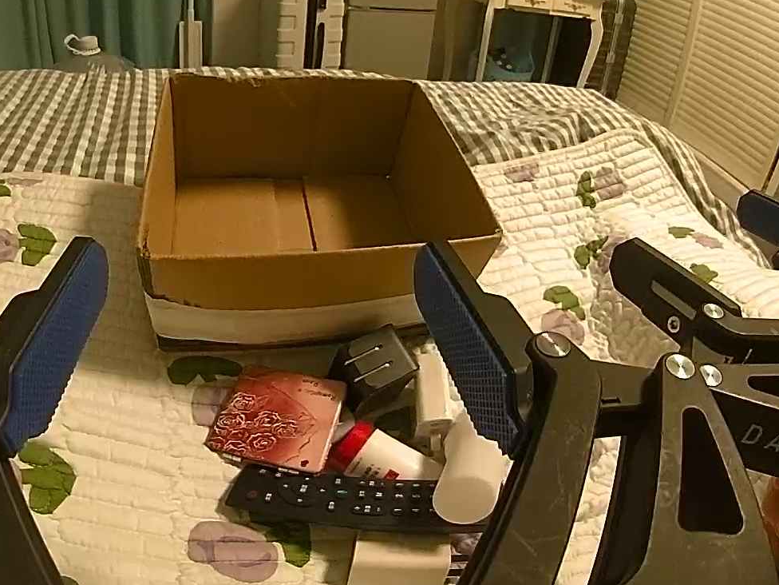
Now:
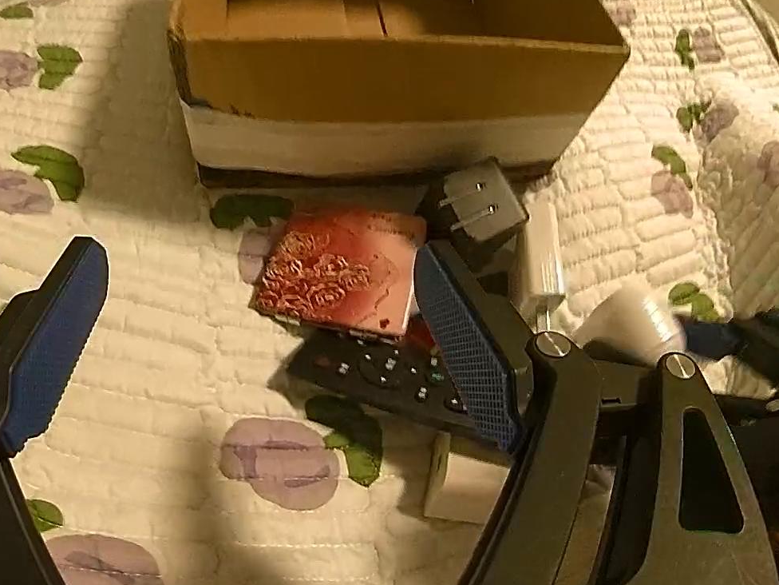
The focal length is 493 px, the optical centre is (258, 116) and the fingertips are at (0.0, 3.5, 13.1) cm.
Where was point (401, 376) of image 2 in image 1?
[315, 496]
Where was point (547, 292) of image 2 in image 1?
[437, 418]
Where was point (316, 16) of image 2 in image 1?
[250, 202]
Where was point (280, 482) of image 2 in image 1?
[234, 564]
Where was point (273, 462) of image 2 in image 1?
[228, 551]
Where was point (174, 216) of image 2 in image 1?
[140, 374]
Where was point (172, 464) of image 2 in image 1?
[153, 552]
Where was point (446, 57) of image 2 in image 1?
[350, 260]
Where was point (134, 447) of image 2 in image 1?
[125, 540]
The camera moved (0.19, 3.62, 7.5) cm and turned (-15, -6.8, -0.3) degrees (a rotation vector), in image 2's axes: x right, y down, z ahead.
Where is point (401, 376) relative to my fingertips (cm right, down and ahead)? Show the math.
In image 1: (315, 496)
Lens distortion: too large to triangulate
Depth ≈ 17.4 cm
Right of the camera ≈ 5.8 cm
Down from the camera ≈ 10.6 cm
From the fingertips = (right, down, depth) − fingertips = (5.8, 10.6, 17.4) − (0.0, 3.5, 13.1) = (5.8, 7.1, 4.3) cm
Between the fingers? no
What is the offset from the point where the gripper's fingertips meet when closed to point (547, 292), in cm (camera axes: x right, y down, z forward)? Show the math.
In image 1: (437, 418)
Lens distortion: too large to triangulate
Depth ≈ 18.9 cm
Right of the camera ≈ 13.4 cm
Down from the camera ≈ 8.1 cm
From the fingertips = (right, down, depth) − fingertips = (13.4, 8.1, 18.9) − (0.0, 3.5, 13.1) = (13.4, 4.6, 5.8) cm
Between the fingers? no
